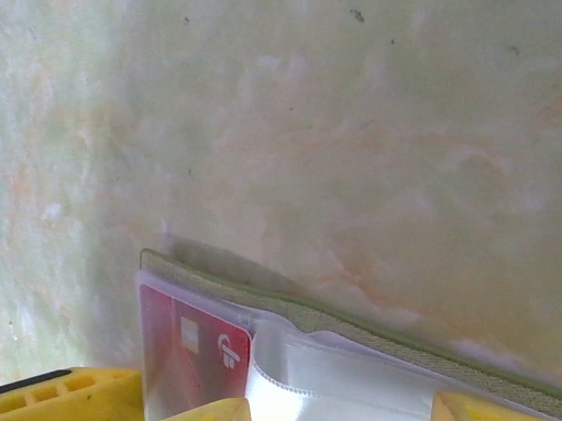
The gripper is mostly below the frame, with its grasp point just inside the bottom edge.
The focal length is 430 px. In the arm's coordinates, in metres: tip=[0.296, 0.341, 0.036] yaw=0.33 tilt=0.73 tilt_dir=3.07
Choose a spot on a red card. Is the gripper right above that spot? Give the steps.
Red card: pixel (188, 353)
Going straight down, the gripper lands at: (386, 385)
Offset right in the picture ≈ -0.073 m
Offset up in the picture ≈ -0.007 m (measured in the arm's xy plane; from this camera angle, the point appears above the landing spot)
Picture right, in the arm's axes = (cos(yaw), sin(yaw)) = (cos(0.33), sin(0.33)) = (0.946, 0.324)
Picture up, in the arm's axes = (-sin(yaw), cos(yaw)) = (-0.324, 0.946)
Move = offset right × picture right + offset up × picture up = -0.073 × (0.946, 0.324) + (-0.007) × (-0.324, 0.946) = (-0.067, -0.030) m
New position = tip + move = (0.296, 0.341) + (-0.067, -0.030) = (0.229, 0.311) m
Distance to move = √((-0.067)² + (-0.030)²) = 0.073 m
Lined up (within 0.02 m)? 0.073 ≥ 0.02, so no
